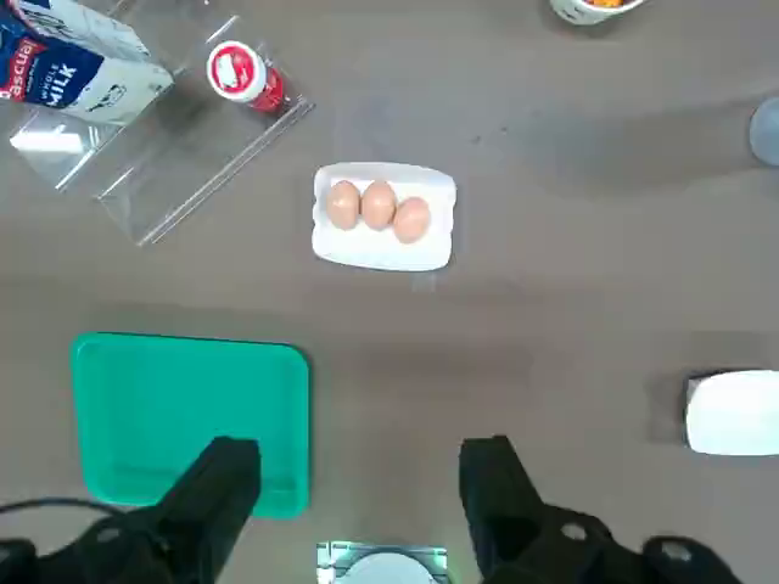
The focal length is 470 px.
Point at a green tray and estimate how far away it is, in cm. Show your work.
Location: (189, 415)
Edge pixels: (75, 416), (311, 433)
Span in the image = √((311 - 75)² + (433 - 416)²) = 237 px
Actual span ≈ 34.0 cm
Depth = focal length · actual span / span in the image = 470 · 34.0 / 237 = 67.4 cm
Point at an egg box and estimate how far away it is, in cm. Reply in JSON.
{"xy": [384, 214], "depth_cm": 57.1}
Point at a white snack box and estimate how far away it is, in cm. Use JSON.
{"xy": [734, 413], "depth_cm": 59.7}
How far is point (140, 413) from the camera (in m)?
0.677
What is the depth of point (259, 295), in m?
0.638
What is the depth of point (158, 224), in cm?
62.5
